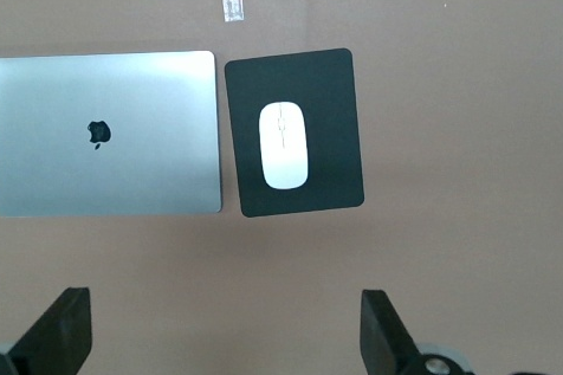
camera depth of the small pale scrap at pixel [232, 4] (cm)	57.7
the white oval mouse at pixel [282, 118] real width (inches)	2.3
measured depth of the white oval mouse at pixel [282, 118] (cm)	59.1
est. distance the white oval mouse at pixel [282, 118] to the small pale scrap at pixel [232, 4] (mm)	158
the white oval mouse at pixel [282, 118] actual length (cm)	11.3
